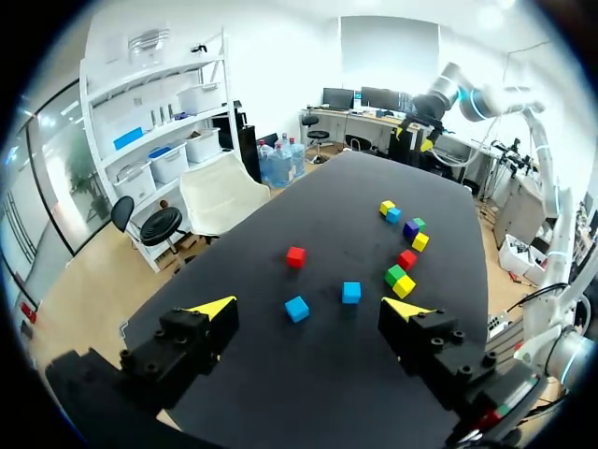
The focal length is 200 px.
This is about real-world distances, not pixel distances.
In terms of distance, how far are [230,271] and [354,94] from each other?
10.896 feet

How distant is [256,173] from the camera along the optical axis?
2.106 meters

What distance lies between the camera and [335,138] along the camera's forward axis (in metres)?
3.367

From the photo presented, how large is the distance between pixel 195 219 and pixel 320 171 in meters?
0.810

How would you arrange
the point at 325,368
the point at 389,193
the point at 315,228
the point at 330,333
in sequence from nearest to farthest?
the point at 325,368
the point at 330,333
the point at 315,228
the point at 389,193

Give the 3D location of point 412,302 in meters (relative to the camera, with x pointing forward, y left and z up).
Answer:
(0.334, -0.209, -0.148)

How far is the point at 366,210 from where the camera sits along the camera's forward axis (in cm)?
56.2

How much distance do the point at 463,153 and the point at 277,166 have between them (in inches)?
104.65

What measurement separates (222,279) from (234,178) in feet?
3.635

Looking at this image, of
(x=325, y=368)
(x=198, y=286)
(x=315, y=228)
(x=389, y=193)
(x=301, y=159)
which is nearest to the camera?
(x=325, y=368)

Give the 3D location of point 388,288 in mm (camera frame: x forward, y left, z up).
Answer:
(364, -163, -122)

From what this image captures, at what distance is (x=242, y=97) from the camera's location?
184.8cm

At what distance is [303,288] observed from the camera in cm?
37.3

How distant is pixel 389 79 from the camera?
7.533 feet

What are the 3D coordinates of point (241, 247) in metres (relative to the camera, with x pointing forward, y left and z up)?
(0.456, 0.161, -0.045)

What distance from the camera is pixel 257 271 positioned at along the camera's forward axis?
403 millimetres

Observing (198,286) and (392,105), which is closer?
(198,286)

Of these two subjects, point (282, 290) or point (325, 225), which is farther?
point (325, 225)

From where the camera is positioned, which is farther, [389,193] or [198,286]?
[389,193]

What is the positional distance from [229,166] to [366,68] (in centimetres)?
293.6

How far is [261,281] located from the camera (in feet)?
1.264

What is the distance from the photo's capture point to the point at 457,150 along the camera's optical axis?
6.937 feet

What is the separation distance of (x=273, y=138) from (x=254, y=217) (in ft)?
7.721
